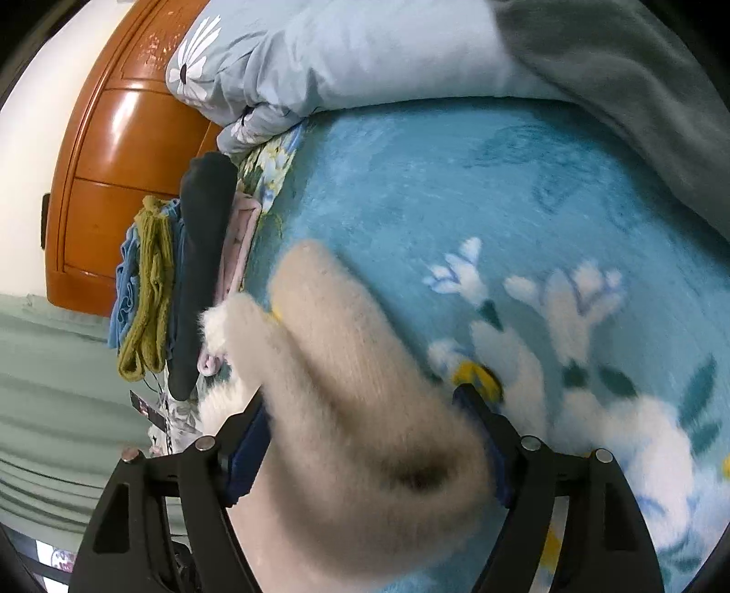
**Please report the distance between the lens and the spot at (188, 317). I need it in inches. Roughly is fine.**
approximately 14 inches

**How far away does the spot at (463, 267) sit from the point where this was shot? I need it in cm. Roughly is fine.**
approximately 12 centimetres

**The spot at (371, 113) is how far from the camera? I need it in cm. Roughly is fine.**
approximately 19 centimetres

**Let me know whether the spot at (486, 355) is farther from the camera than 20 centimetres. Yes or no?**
no

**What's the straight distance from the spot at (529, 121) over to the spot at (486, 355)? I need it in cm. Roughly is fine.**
approximately 11 centimetres

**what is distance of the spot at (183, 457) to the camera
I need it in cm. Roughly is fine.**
approximately 6 centimetres

